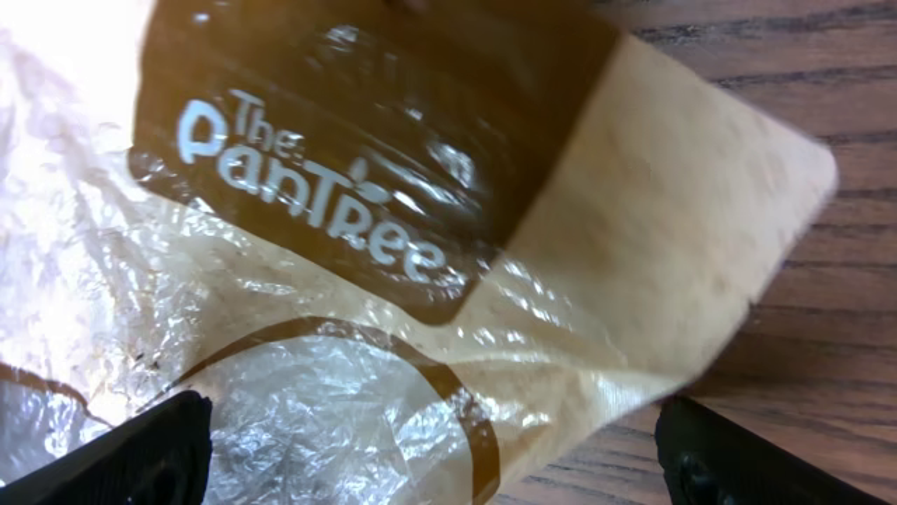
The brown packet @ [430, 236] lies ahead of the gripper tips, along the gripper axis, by 1.5 cm.
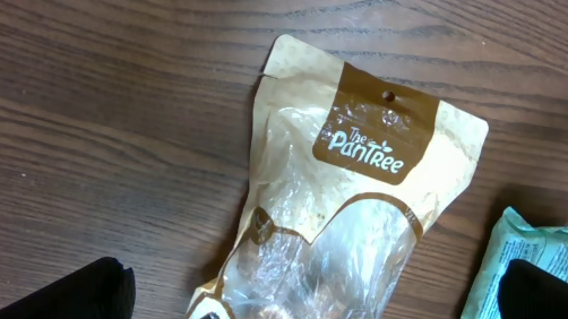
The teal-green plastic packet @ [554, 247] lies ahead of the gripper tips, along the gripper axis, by 12.8 cm.
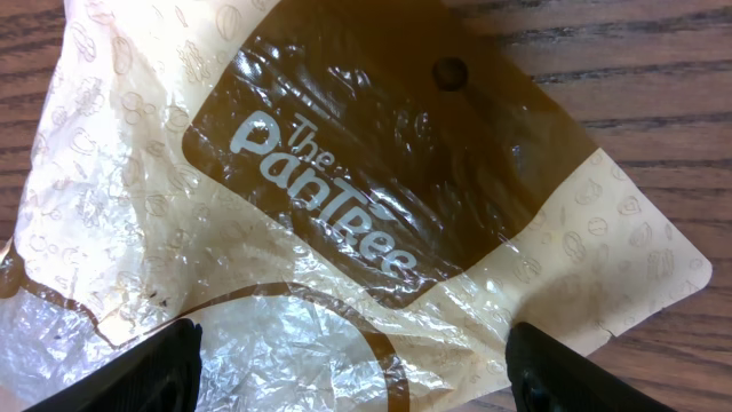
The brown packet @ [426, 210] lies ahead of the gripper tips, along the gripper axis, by 1.0 cm.
